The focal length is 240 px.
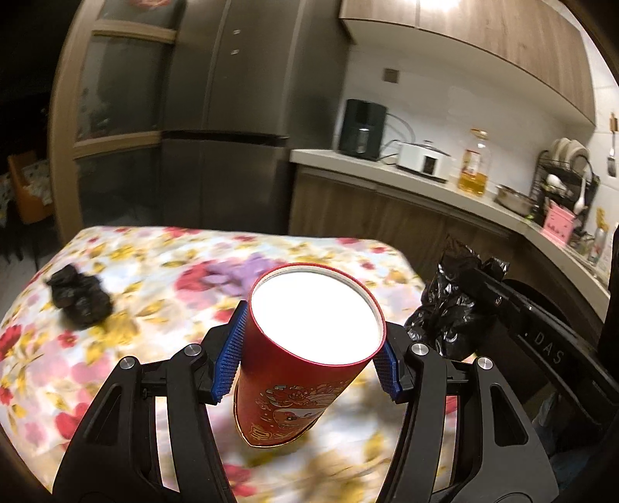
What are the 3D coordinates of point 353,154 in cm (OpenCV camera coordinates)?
(22.6, -44.5, 106.8)

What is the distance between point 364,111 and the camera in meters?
1.005

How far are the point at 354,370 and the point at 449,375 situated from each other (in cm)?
3.5

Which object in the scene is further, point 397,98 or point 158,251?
point 397,98

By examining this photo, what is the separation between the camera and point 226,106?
0.766m

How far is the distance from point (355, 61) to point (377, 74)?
162 mm

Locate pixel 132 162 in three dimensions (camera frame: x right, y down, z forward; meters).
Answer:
(-0.906, -0.435, 0.920)

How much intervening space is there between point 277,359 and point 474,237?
94.5 cm

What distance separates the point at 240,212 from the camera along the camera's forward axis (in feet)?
3.039

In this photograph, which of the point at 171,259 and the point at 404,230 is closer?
the point at 171,259

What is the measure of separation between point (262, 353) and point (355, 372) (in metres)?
0.032

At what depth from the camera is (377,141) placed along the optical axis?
41.98 inches

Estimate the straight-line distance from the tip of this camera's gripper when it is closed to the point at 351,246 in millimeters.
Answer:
433

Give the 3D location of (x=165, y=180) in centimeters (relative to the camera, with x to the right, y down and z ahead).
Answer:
(-74.6, -34.6, 104.9)

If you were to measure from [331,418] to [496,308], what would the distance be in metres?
0.169

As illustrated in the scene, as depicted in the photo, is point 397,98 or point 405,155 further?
point 397,98

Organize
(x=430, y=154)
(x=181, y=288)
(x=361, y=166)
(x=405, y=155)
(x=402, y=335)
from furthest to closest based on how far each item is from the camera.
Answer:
(x=405, y=155) → (x=430, y=154) → (x=361, y=166) → (x=181, y=288) → (x=402, y=335)

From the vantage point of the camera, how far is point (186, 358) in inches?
2.55

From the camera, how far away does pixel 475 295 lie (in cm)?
13.0

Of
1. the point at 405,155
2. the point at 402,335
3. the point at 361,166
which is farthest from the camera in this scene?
the point at 405,155

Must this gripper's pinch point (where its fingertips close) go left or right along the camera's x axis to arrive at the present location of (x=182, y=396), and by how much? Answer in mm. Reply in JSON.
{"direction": "left", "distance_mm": 34}

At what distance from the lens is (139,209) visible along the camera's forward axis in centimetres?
107.6

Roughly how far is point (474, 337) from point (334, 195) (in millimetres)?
822

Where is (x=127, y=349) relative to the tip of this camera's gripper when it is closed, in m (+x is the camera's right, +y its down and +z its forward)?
(-0.195, 0.078, 0.051)

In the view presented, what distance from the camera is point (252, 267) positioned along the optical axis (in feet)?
1.010

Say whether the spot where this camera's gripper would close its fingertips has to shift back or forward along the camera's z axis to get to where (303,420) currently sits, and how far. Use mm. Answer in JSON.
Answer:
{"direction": "back", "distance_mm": 44}

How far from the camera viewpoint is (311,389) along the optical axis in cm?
6.9
